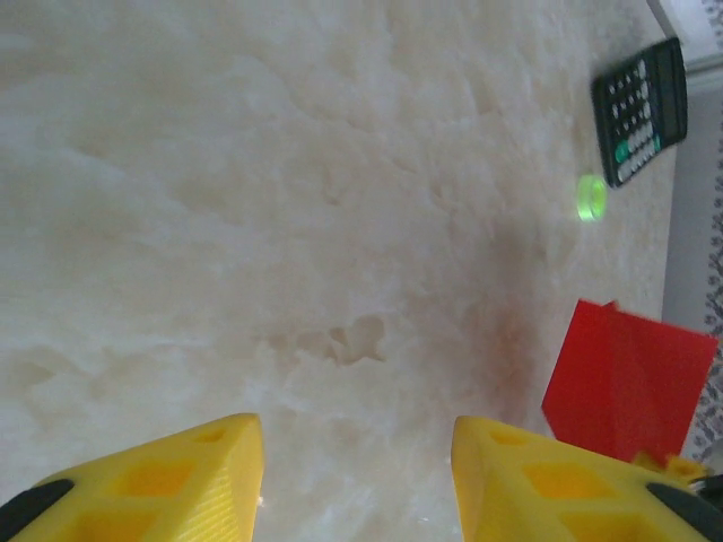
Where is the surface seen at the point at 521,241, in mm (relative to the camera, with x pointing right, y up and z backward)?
(135, 27, -359)

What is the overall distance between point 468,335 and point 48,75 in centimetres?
27.2

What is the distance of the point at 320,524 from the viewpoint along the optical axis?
23.3 cm

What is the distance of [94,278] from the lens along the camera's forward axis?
15.9cm

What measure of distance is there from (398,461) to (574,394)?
0.162m

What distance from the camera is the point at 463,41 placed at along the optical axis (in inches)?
11.68

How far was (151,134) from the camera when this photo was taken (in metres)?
0.170

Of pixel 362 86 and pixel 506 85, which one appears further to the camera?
pixel 506 85

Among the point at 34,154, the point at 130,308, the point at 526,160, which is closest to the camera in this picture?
the point at 34,154

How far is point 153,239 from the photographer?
0.564 feet

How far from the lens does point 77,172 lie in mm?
154

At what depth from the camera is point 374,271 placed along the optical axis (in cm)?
25.2

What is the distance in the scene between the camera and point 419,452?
0.936 ft

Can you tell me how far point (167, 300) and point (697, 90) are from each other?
884 mm

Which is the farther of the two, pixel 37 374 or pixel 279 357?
pixel 279 357

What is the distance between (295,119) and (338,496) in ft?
0.651

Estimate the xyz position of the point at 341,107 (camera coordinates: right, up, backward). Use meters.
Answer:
(-0.006, 0.087, -0.230)
